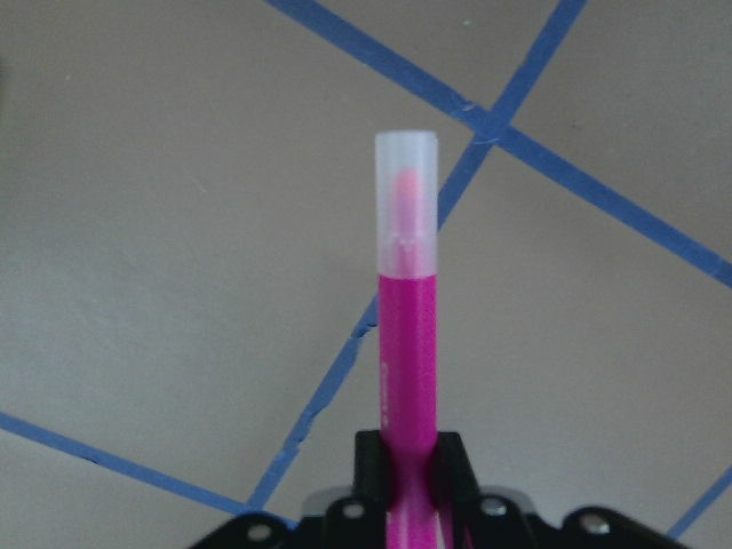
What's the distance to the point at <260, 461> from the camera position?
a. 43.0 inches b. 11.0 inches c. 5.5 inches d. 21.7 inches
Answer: b
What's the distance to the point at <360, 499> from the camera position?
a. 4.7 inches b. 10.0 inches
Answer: a
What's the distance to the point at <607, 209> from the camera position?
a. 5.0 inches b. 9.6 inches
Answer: b
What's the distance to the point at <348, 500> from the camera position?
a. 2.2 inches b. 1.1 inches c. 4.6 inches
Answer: c
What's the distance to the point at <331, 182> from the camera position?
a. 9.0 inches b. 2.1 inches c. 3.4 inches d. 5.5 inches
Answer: a
